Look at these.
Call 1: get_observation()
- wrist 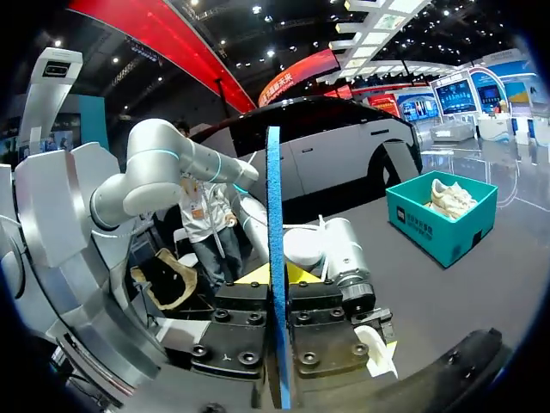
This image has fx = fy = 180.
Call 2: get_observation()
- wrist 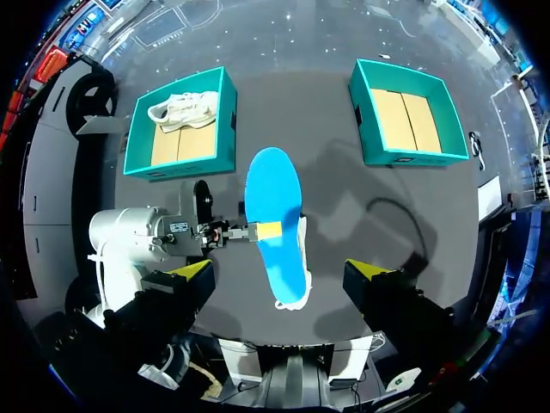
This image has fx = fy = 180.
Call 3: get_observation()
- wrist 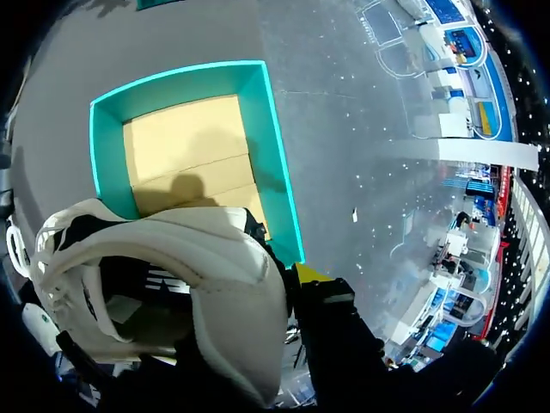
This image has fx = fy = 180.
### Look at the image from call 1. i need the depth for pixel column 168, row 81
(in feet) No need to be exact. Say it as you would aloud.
fourteen feet

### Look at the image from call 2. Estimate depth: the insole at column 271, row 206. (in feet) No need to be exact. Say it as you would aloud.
one foot

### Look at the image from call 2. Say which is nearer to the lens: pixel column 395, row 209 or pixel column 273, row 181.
pixel column 273, row 181

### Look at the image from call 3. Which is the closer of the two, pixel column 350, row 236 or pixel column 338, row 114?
pixel column 338, row 114

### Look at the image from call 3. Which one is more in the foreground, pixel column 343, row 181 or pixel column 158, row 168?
pixel column 158, row 168

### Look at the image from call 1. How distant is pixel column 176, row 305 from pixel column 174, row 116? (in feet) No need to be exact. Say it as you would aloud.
twenty-three feet

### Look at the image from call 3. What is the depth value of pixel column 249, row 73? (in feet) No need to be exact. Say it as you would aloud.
one foot

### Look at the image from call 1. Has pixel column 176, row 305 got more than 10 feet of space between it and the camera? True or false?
false

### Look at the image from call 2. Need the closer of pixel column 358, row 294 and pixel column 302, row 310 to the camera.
pixel column 358, row 294

